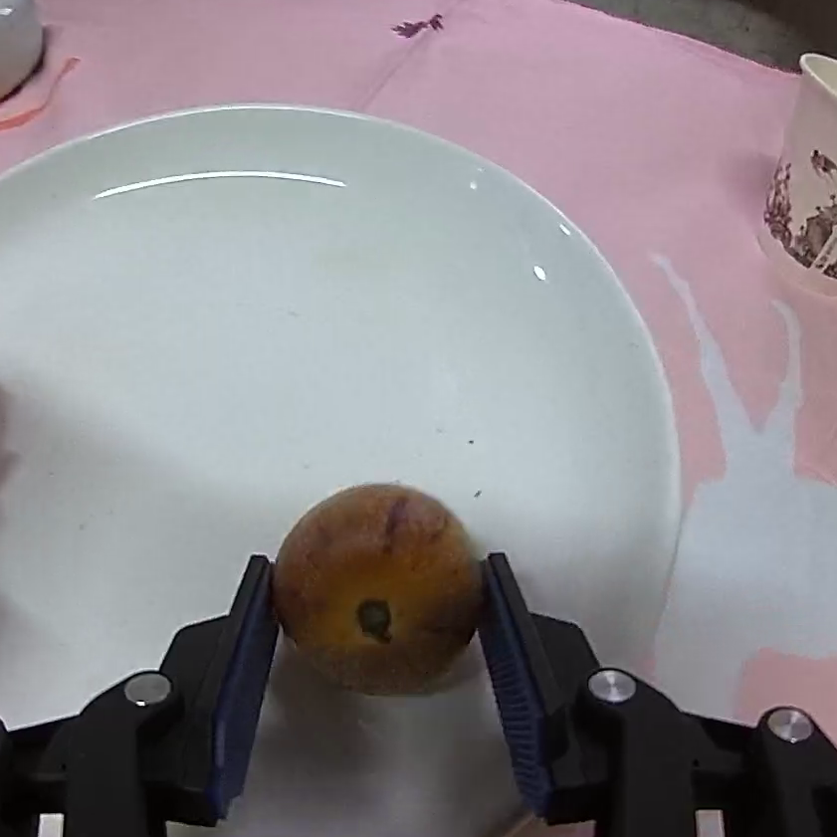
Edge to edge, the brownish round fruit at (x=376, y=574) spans 39 mm.
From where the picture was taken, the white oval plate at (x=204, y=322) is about 184 mm away.
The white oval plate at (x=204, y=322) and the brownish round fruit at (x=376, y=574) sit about 113 mm from each other.
